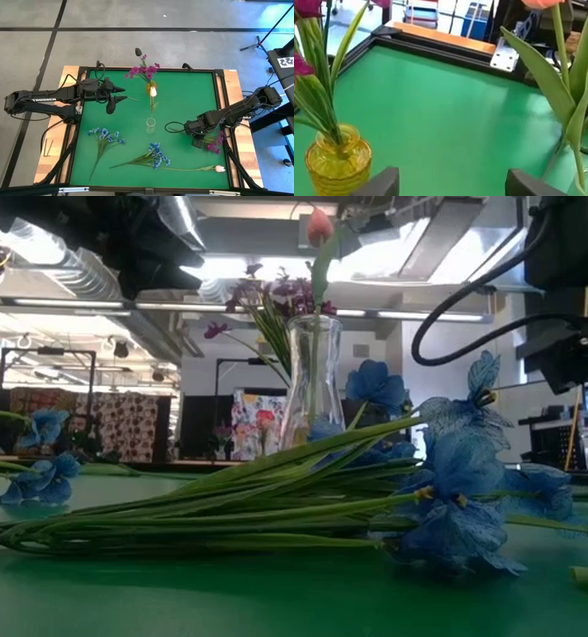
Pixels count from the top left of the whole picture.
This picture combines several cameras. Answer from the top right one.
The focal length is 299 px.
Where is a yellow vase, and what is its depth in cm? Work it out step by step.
Position in the image: (338, 161)
Edges: (309, 176), (370, 149)
Size in the image = sqrt((370 - 309)**2 + (176 - 149)**2) = 67 px
Actual size ~ 7.0 cm
Distance from the camera = focal length * actual size / size in the image = 299 * 7.0 / 67 = 31.2 cm
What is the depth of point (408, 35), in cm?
75.1
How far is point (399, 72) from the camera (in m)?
0.631
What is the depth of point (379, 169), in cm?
42.3
